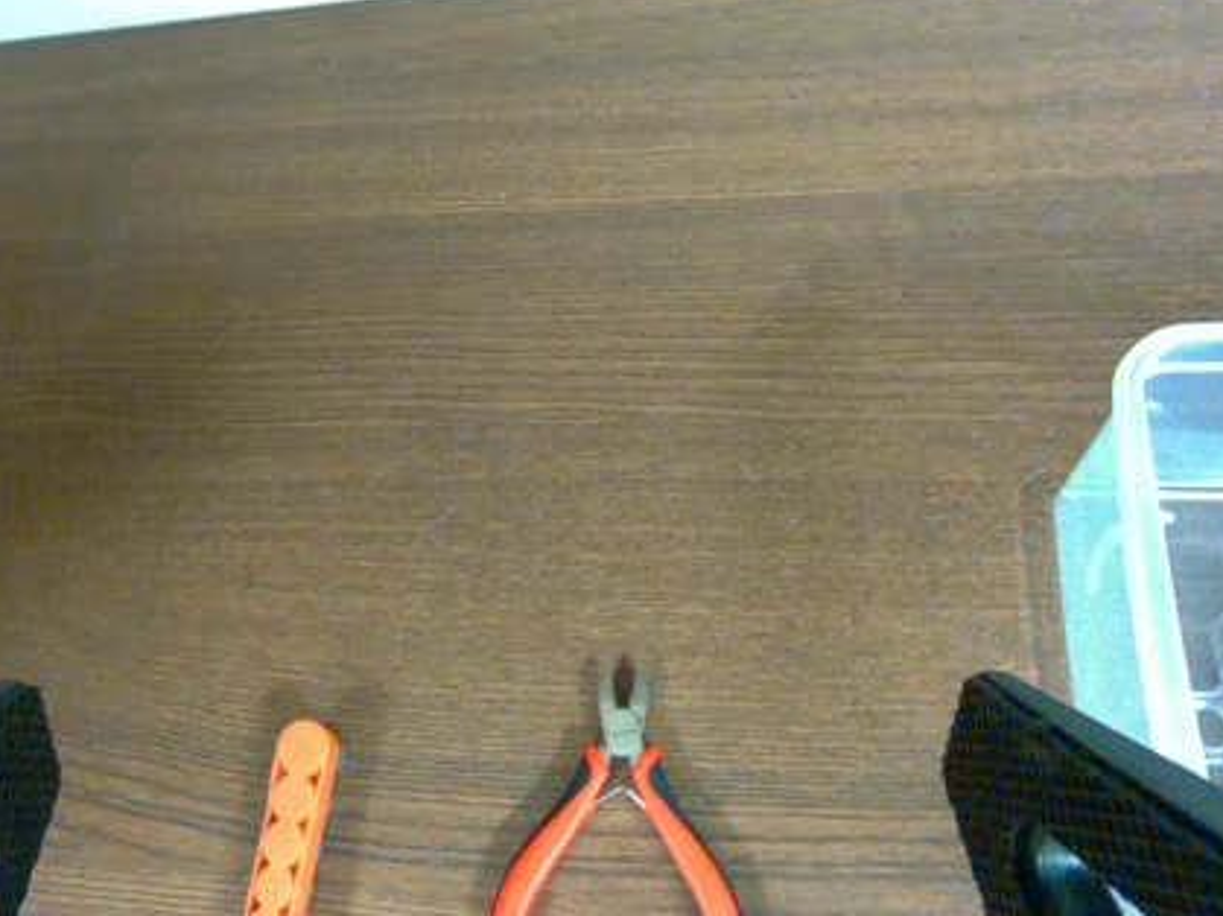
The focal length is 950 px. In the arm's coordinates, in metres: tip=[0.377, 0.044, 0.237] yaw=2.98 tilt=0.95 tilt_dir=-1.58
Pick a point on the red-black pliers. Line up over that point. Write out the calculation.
Red-black pliers: at (617, 754)
Where the gripper would land: (661, 834)
Error right in the image: about -0.013 m
Error up in the image: about 0.025 m
Image right, in the arm's axes = (cos(yaw), sin(yaw)) = (cos(2.98), sin(2.98)) = (-0.987, 0.161)
Image up, in the arm's axes = (-sin(yaw), cos(yaw)) = (-0.161, -0.987)
Move = error right * image right + error up * image up = -0.013 * (-0.987, 0.161) + 0.025 * (-0.161, -0.987) = (0.009, -0.027) m
New position = tip + move = (0.377, 0.044) + (0.009, -0.027) = (0.386, 0.017) m
Distance to move = sqrt(0.009^2 + (-0.027)^2) = 0.028 m
Lined up to begin with (within 0.02 m)? 0.028 >= 0.02, so no
